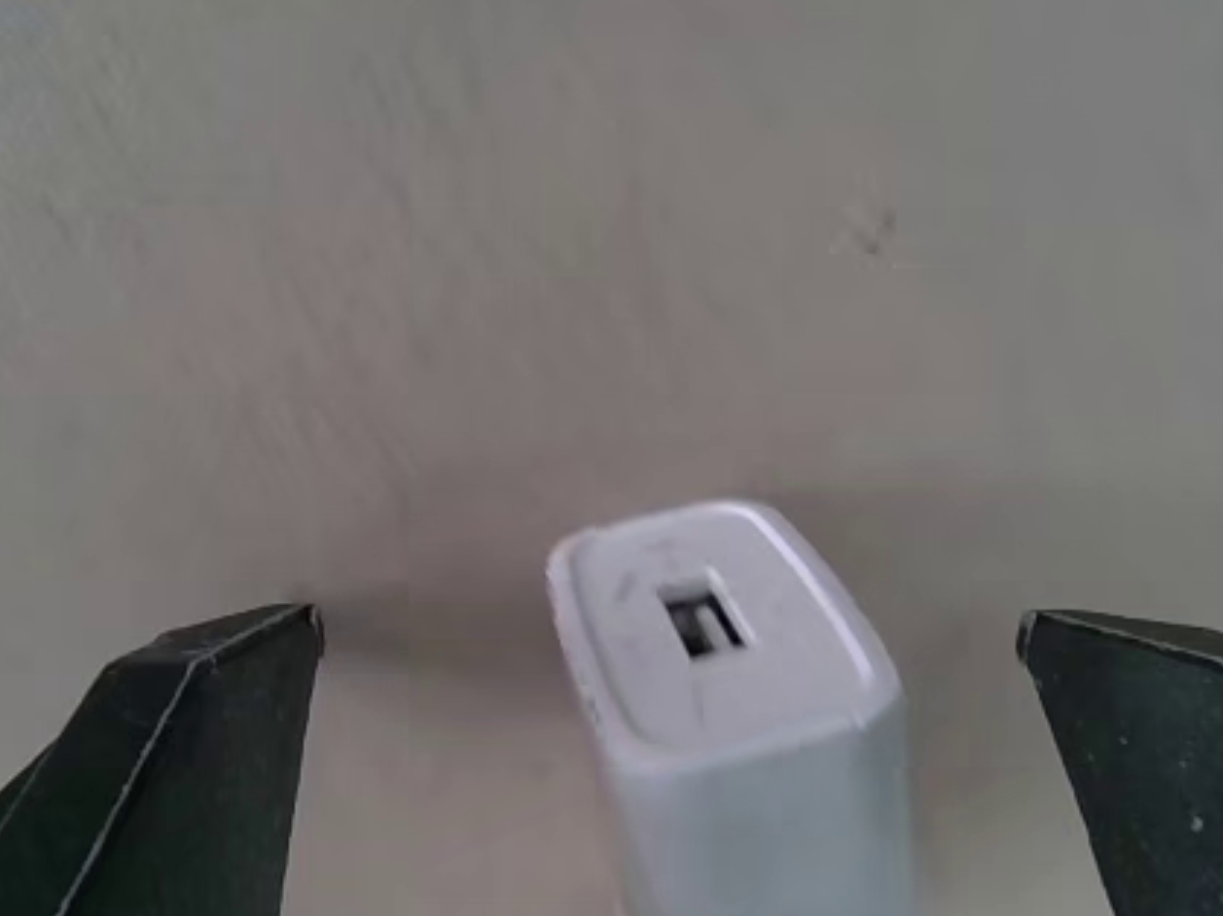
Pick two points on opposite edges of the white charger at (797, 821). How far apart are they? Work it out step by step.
Physical span ≈ 2.3 cm
Endpoints: (614, 860), (908, 799)
Span in pixels = √((908 - 614)² + (860 - 799)²) = 300 px
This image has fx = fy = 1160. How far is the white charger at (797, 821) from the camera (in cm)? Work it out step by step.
Depth = focal length · physical span / span in pixels = 1160 · 2.3 / 300 = 8.9 cm
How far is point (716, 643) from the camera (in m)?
0.09
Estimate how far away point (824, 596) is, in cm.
9.2
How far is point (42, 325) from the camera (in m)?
0.09
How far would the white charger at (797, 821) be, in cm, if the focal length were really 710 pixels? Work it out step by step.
Depth = focal length · physical span / span in pixels = 710 · 2.3 / 300 = 5.4 cm
